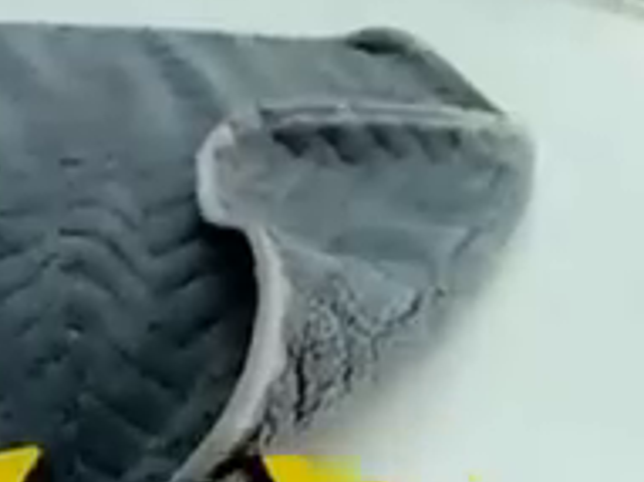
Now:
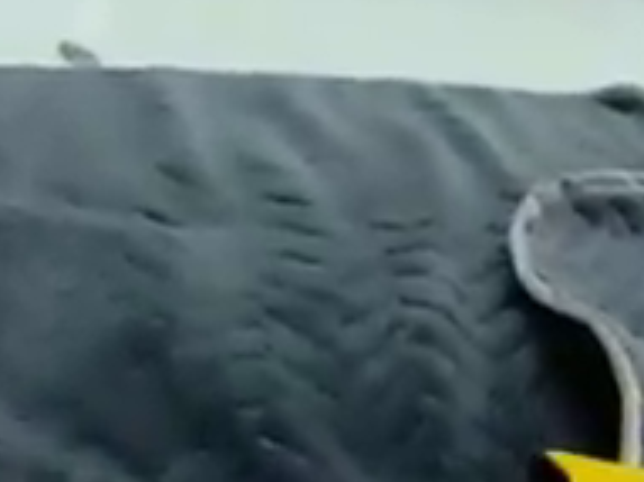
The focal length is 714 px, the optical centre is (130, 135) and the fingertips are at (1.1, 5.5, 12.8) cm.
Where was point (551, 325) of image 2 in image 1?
[234, 256]
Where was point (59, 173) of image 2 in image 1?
out of view
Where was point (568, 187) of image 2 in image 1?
[269, 115]
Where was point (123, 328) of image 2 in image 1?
out of view
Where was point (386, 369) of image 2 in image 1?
[32, 301]
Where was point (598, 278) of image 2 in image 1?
[293, 205]
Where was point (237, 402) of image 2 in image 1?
out of view
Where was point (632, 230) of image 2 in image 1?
[344, 160]
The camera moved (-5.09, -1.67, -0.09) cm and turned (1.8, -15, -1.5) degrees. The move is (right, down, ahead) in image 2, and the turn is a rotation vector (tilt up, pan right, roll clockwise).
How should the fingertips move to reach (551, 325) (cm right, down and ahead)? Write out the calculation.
Match in image 1: (234, 256)
Lens distortion: too large to triangulate
Depth ≈ 19.0 cm
Right of the camera ≈ 13.2 cm
Down from the camera ≈ 5.9 cm
From the fingertips = (right, down, depth) - fingertips = (13.2, 5.9, 19.0) - (1.1, 5.5, 12.8) = (12.1, 0.4, 6.2) cm
Would closing now pinch that exact spot? no
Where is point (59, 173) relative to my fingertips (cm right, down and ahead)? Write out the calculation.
Match in image 1: out of view, so can't triangulate
Depth ≈ 30.3 cm
Right of the camera = (x - centre x) * depth / focal length = (59 - 130) * 30.3 / 714 = -3.0 cm
Down from the camera = (y - centre y) * depth / focal length = (173 - 135) * 30.3 / 714 = 1.6 cm
From the fingertips = (right, down, depth) - fingertips = (-3.0, 1.6, 30.3) - (1.1, 5.5, 12.8) = (-4.1, -3.9, 17.5) cm
Would closing now pinch that exact spot? no
